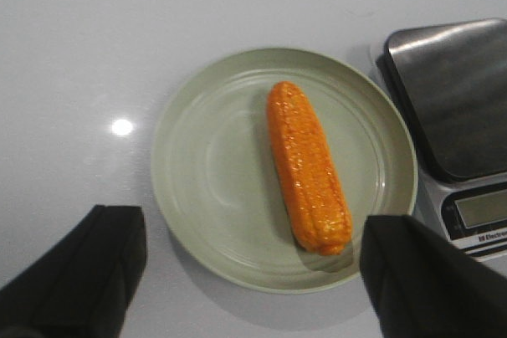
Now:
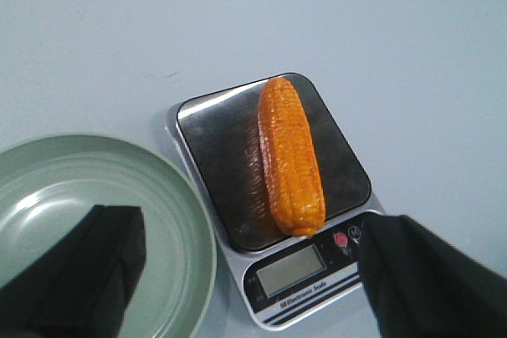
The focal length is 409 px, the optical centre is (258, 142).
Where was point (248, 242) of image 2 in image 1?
[452, 169]
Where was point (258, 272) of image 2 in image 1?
[456, 202]
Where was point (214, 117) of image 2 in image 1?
[422, 49]
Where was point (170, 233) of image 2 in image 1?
[366, 152]
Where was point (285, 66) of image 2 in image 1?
[483, 19]
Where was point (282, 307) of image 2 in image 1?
[480, 240]
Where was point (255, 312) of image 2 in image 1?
[452, 239]
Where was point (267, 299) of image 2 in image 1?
[465, 229]
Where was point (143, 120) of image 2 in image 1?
[342, 50]
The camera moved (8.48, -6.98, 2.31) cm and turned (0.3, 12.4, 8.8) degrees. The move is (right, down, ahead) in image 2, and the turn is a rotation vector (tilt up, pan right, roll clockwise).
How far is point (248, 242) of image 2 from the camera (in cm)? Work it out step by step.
Same point in image 1: (452, 169)
Lens distortion: small
Without the rotation = (452, 169) rotated by (-0.3, -12.4, -8.8) degrees = (354, 148)
Parallax in x = 354 − 248 = 106 px
Pixels from centre = 354 − 258 = 96 px
Depth = (focal length × move right − pixels from centre × move ahead) / parallax = (409 × 8.48 − 96 × 2.31) / 106 = (3468.32 − 221.76) / 106 = 3246.56 / 106 = 30.6 cm
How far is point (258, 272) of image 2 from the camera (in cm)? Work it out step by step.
Same point in image 1: (456, 202)
Lens distortion: small
Without the rotation = (456, 202) rotated by (-0.3, -12.4, -8.8) degrees = (362, 177)
Parallax in x = 362 − 258 = 104 px
Pixels from centre = 362 − 258 = 104 px
Depth = (focal length × move right − pixels from centre × move ahead) / parallax = (409 × 8.48 − 104 × 2.31) / 104 = (3468.32 − 240.24) / 104 = 3228.08 / 104 = 31.0 cm
